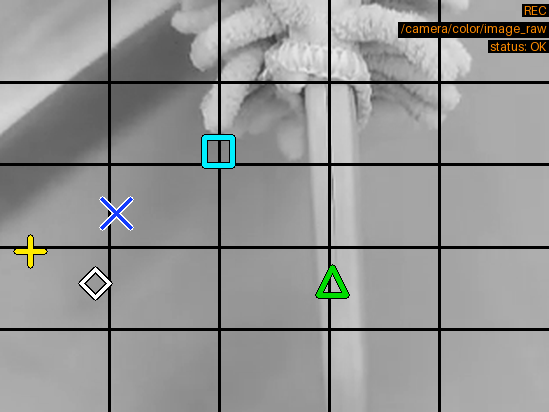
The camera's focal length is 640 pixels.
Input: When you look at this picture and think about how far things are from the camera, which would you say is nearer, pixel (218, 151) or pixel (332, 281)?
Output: pixel (332, 281)
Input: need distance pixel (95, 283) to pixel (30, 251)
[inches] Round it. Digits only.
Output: 2
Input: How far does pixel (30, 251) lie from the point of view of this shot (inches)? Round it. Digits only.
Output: 16
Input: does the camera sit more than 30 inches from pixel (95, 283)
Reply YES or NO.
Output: NO
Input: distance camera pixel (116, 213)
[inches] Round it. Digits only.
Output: 16
